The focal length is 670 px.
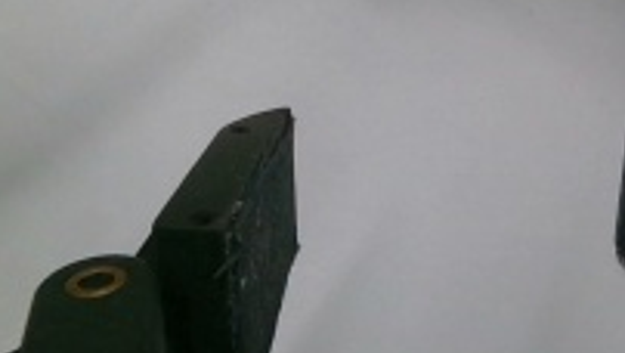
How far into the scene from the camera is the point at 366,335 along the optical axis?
7.08 inches

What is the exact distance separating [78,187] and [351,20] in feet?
0.347

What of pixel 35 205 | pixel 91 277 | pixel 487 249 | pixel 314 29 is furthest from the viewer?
pixel 314 29

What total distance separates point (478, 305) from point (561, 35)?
124mm

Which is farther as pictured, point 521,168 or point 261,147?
point 521,168

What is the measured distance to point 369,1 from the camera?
239mm

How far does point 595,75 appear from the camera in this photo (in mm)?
250

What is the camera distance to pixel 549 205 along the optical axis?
0.215 m

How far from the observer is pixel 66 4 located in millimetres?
209

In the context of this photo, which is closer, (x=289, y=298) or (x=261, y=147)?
(x=261, y=147)

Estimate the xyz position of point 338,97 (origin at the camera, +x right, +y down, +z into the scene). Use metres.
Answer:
(0.009, -0.025, 0.216)

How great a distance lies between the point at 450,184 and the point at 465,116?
2.9 cm

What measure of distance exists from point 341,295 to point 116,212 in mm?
63

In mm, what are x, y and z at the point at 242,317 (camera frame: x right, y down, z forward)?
(-8, 16, 78)

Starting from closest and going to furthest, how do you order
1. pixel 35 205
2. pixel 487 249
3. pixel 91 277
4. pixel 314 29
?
pixel 91 277
pixel 35 205
pixel 487 249
pixel 314 29

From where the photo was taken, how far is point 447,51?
0.237m

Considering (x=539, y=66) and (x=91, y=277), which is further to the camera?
(x=539, y=66)

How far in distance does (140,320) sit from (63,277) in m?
0.012

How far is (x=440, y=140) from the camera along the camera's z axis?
0.217 meters

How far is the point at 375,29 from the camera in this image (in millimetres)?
234

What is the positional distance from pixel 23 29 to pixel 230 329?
0.158m

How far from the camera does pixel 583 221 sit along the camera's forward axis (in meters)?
0.215

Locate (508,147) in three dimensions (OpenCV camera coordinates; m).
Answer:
(0.067, -0.010, 0.223)
